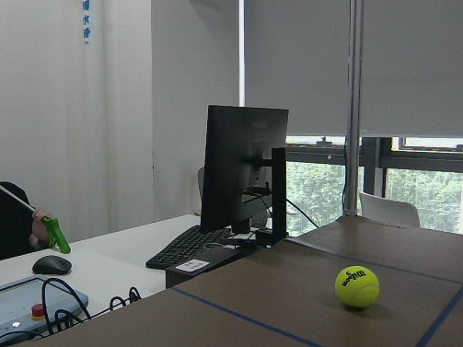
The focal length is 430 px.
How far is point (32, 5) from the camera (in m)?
2.554
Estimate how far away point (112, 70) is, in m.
2.588
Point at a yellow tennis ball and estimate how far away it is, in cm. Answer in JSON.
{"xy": [355, 284], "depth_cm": 69.3}
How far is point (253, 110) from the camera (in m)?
1.204
